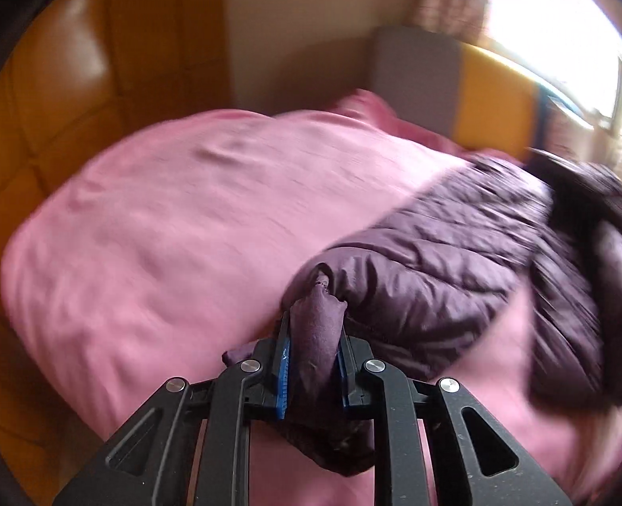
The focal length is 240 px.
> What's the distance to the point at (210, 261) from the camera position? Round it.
approximately 21 cm
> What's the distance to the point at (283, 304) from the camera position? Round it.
approximately 18 cm
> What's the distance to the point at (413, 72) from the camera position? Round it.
approximately 73 cm
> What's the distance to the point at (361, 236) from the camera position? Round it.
approximately 21 cm
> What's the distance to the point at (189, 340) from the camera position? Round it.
approximately 16 cm
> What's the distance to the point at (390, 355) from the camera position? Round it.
approximately 14 cm
